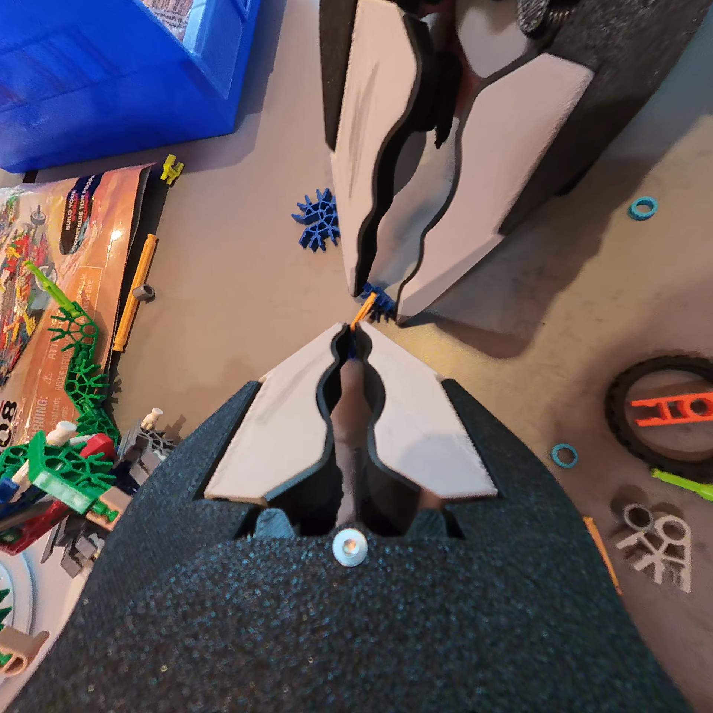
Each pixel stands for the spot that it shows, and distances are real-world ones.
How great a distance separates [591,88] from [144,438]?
0.216 m

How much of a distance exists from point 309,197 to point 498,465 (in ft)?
0.602

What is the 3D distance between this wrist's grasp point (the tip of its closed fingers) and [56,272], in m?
0.243

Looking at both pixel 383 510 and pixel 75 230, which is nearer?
pixel 383 510

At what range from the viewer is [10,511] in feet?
0.370

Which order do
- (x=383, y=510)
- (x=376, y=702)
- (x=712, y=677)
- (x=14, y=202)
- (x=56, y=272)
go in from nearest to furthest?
1. (x=376, y=702)
2. (x=383, y=510)
3. (x=712, y=677)
4. (x=56, y=272)
5. (x=14, y=202)

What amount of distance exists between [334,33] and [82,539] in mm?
237

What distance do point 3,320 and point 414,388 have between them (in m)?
0.341

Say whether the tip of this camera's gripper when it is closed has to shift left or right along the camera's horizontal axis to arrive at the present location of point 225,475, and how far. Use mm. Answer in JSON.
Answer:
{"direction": "left", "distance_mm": 30}

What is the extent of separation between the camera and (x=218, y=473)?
0.068m

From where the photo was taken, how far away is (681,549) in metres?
0.106

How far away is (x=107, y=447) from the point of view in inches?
5.56

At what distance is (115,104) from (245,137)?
0.275 feet

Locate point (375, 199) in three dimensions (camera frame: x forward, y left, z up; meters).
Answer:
(0.115, -0.007, 0.061)

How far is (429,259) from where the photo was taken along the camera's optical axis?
116 millimetres

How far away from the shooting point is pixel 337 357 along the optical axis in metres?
0.109

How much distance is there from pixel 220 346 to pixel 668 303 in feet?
0.732

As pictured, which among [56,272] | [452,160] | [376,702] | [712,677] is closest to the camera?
[376,702]

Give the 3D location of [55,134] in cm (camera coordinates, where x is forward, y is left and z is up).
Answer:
(23.4, 23.5, 17.4)

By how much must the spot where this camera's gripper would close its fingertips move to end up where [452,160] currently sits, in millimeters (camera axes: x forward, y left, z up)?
(13, -52, 92)

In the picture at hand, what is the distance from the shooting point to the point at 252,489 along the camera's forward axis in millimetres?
64

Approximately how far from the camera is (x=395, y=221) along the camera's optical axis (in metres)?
0.168

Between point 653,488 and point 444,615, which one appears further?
point 653,488

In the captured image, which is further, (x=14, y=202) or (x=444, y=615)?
(x=14, y=202)

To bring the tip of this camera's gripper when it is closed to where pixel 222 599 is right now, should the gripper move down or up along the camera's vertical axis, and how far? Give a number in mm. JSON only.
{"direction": "down", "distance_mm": 52}

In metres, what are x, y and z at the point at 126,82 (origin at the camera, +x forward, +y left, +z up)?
(0.183, 0.141, 0.167)

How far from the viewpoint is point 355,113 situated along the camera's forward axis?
0.339ft
